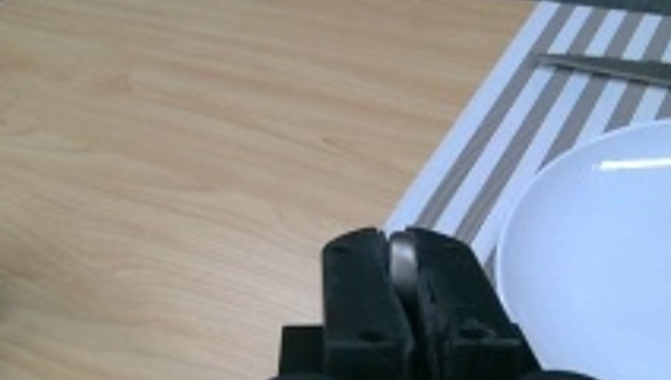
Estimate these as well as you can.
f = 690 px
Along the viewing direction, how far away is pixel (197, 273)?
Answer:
Roughly 372 millimetres.
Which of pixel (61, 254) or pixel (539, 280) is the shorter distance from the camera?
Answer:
Pixel (539, 280), by the look of it.
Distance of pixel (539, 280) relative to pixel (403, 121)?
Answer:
Around 150 millimetres, point to point.
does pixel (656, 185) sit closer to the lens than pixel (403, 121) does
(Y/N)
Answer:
Y
